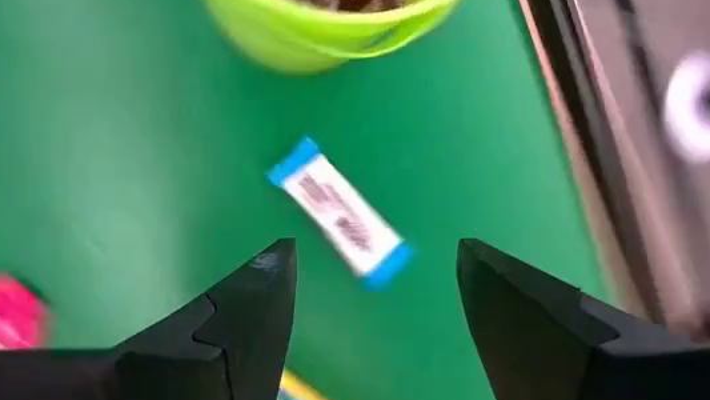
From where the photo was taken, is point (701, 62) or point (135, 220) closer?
point (135, 220)

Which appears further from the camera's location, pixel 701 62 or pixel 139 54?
pixel 701 62

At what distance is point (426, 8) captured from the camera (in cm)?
15.6

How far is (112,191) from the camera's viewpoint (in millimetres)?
234

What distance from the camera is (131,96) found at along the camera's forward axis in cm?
23.8

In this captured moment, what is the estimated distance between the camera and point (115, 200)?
23.4 cm

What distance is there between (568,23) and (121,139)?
30.2 centimetres

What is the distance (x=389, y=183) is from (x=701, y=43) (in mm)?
286

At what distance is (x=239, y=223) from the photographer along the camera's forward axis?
250 millimetres

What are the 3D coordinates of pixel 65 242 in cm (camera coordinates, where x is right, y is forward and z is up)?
(-15.4, 22.7, -2.2)

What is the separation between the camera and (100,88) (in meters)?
0.23

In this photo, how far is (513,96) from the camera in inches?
11.74

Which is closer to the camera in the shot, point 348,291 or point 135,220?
point 135,220

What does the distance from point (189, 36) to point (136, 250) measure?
0.412ft

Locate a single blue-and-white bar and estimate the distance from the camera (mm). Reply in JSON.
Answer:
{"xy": [339, 212], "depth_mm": 253}

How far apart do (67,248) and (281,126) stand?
5.28 inches

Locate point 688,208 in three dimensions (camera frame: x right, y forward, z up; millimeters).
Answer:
(252, 328, -6)

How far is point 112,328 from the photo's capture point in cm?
23.1
